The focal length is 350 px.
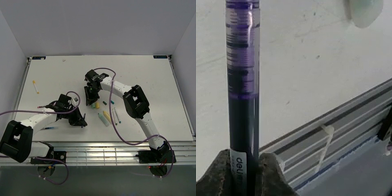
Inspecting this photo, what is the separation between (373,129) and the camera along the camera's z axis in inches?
18.17

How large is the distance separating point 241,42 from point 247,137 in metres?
0.029

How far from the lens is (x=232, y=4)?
93 mm

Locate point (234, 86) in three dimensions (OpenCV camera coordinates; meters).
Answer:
(-0.017, -0.003, 0.101)

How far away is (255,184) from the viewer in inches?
4.04

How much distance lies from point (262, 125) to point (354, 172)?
1.006 feet

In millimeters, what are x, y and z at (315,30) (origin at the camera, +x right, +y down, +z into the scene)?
(13, -41, 220)

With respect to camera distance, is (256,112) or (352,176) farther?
(352,176)

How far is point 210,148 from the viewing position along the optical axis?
0.212 metres

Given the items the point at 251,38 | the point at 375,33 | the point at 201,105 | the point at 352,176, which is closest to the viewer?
the point at 251,38

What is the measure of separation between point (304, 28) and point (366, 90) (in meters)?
0.153

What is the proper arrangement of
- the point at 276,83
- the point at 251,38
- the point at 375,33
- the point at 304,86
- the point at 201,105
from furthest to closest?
the point at 375,33, the point at 304,86, the point at 276,83, the point at 201,105, the point at 251,38

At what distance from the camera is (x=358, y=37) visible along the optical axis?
0.876 ft

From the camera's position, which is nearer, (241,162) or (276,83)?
(241,162)

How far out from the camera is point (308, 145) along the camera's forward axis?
338 mm

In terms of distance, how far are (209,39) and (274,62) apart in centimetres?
5.6

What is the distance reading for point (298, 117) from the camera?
275 millimetres

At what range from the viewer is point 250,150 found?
0.357ft

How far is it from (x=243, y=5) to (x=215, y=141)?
0.442ft

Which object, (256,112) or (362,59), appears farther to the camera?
(362,59)

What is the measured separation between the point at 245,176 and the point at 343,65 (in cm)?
18.1

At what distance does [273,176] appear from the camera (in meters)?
0.110

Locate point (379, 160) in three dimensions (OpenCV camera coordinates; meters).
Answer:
(0.141, 0.104, 0.585)
